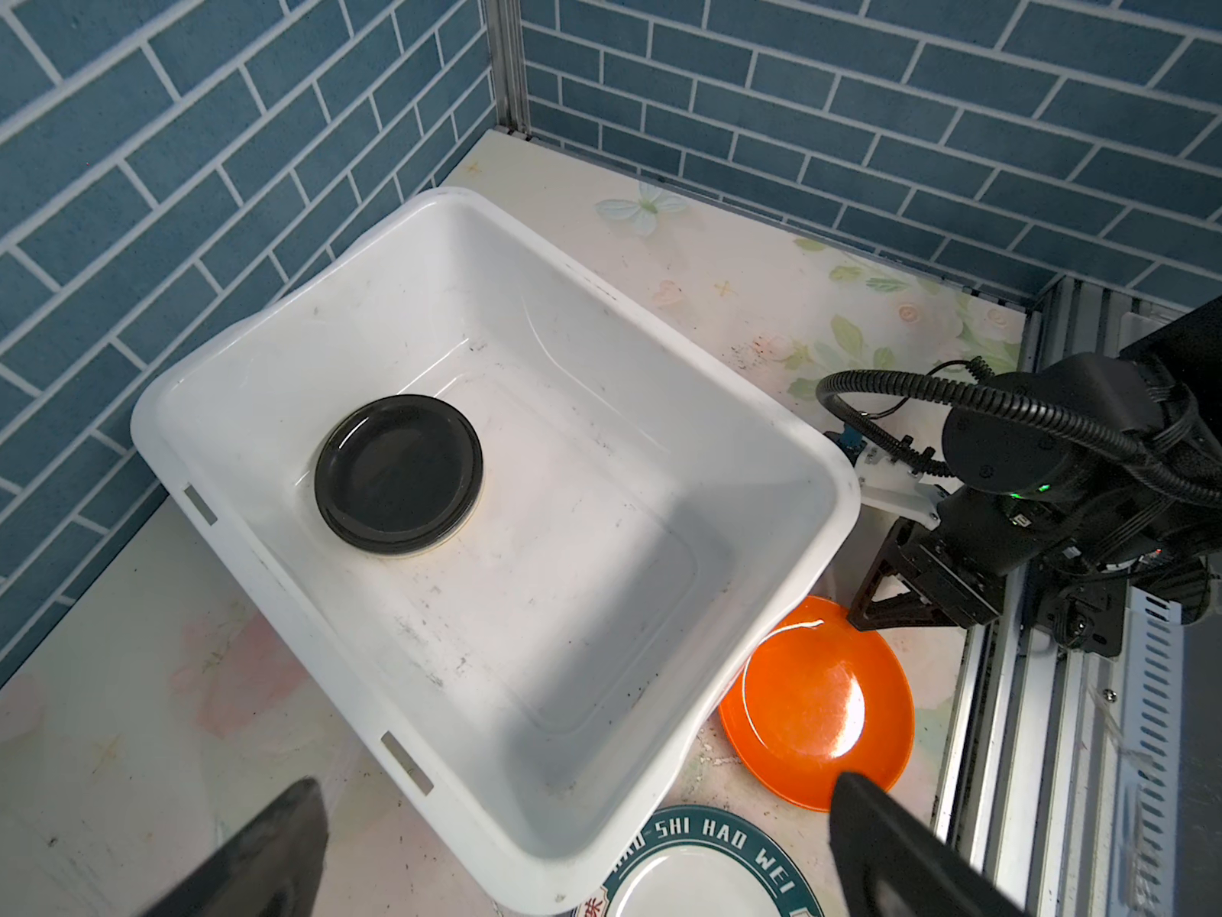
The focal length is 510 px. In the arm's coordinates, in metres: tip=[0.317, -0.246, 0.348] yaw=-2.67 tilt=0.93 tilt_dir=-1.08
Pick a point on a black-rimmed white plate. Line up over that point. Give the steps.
Black-rimmed white plate: pixel (703, 864)
Going straight down, the gripper lands at: (576, 784)
Gap right in the image ≈ 0.091 m
Gap up in the image ≈ -0.049 m
Image right, in the arm's axes = (cos(yaw), sin(yaw)) = (cos(-2.67), sin(-2.67)) = (-0.891, -0.454)
Image up, in the arm's axes = (-sin(yaw), cos(yaw)) = (0.454, -0.891)
Move = gap right × image right + gap up × image up = 0.091 × (-0.891, -0.454) + (-0.049) × (0.454, -0.891) = (-0.103, 0.002) m
Target = tip + move = (0.317, -0.246) + (-0.103, 0.002) = (0.214, -0.244) m
Distance to move = √((-0.103)² + 0.002²) = 0.103 m
Lined up before the move (within 0.02 m)? 0.103 ≥ 0.02, so no
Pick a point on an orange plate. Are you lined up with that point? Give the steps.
Orange plate: pixel (816, 704)
Going straight down, the gripper lands at: (576, 784)
Gap right in the image ≈ 0.193 m
Gap up in the image ≈ 0.051 m
Image right, in the arm's axes = (cos(yaw), sin(yaw)) = (cos(-2.67), sin(-2.67)) = (-0.891, -0.454)
Image up, in the arm's axes = (-sin(yaw), cos(yaw)) = (0.454, -0.891)
Move = gap right × image right + gap up × image up = 0.193 × (-0.891, -0.454) + 0.051 × (0.454, -0.891) = (-0.149, -0.133) m
Target = tip + move = (0.317, -0.246) + (-0.149, -0.133) = (0.168, -0.379) m
Distance to move = √((-0.149)² + (-0.133)²) = 0.200 m
Lined up (within 0.02 m)? 0.200 ≥ 0.02, so no
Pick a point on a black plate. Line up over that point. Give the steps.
Black plate: pixel (398, 472)
Going straight down, the gripper lands at: (576, 784)
Gap right in the image ≈ -0.164 m
Gap up in the image ≈ 0.241 m
Image right, in the arm's axes = (cos(yaw), sin(yaw)) = (cos(-2.67), sin(-2.67)) = (-0.891, -0.454)
Image up, in the arm's axes = (-sin(yaw), cos(yaw)) = (0.454, -0.891)
Move = gap right × image right + gap up × image up = -0.164 × (-0.891, -0.454) + 0.241 × (0.454, -0.891) = (0.256, -0.140) m
Target = tip + move = (0.317, -0.246) + (0.256, -0.140) = (0.573, -0.386) m
Distance to move = √(0.256² + (-0.140)²) = 0.292 m
Lined up before the move (within 0.02 m)? 0.292 ≥ 0.02, so no
